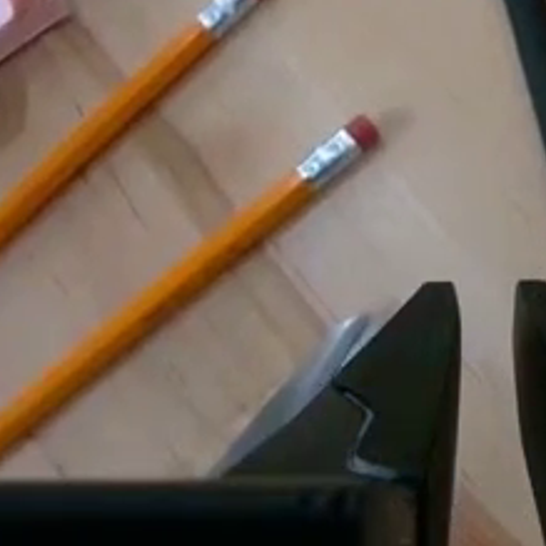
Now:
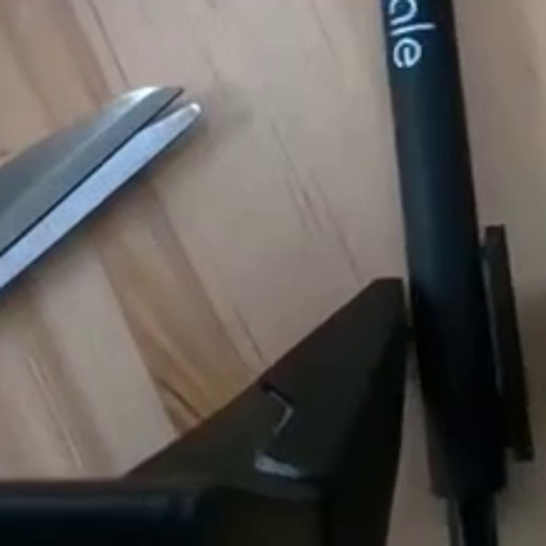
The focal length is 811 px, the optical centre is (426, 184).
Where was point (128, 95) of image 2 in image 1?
[339, 326]
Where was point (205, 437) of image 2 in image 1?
on the gripper
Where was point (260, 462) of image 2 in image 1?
on the gripper
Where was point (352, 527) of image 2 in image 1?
on the gripper
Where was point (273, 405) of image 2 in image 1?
on the gripper
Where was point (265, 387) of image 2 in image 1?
on the gripper
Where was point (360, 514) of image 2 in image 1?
on the gripper
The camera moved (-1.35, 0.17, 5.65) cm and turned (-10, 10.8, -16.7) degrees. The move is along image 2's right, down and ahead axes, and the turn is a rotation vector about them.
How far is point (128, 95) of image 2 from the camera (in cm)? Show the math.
Match in image 1: (339, 326)
Lens distortion: small
Without the rotation = (339, 326) rotated by (10, -10.8, 16.7) degrees = (165, 133)
Parallax in y = 133 - 95 = 38 px
Pixels from centre = 133 - 184 = -51 px
Depth = (focal length * move down - pixels from centre * move ahead) / parallax = (811 * 0.17 - (-51) * 5.65) / 38 = (137.87 - (-288.15)) / 38 = 426.02 / 38 = 11.2 cm
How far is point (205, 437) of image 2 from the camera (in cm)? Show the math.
Match in image 1: it moves with the camera, so can't triangulate
Estimated depth: about 6.4 cm
